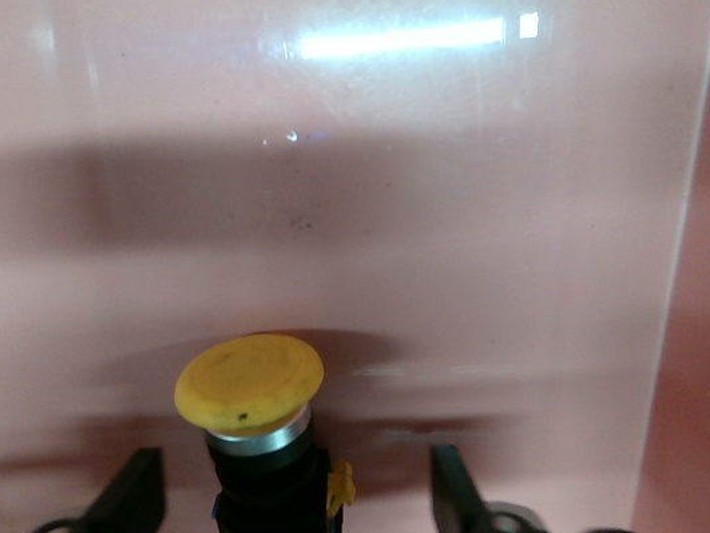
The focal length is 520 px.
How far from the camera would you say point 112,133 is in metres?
0.135

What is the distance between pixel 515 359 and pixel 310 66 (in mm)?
100

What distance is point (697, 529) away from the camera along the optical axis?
0.453 feet

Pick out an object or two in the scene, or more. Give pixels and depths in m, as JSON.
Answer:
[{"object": "button", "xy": [266, 469], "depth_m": 0.132}]

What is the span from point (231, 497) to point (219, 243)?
6.9 centimetres

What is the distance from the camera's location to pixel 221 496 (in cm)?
14.2

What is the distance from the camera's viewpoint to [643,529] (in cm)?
16.0

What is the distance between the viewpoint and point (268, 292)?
148 mm

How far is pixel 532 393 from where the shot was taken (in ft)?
0.517

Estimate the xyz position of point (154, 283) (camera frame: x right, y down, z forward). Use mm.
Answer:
(-58, 5, 147)

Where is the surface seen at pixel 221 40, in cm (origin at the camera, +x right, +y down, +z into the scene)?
(-3.4, -5.7, 13.0)

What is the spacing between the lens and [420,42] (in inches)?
5.12

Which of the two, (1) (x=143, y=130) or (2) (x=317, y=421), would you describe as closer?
(1) (x=143, y=130)

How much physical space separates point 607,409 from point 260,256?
11.4 centimetres

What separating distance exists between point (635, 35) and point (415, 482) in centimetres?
14.1

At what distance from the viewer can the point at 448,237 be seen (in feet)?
0.473
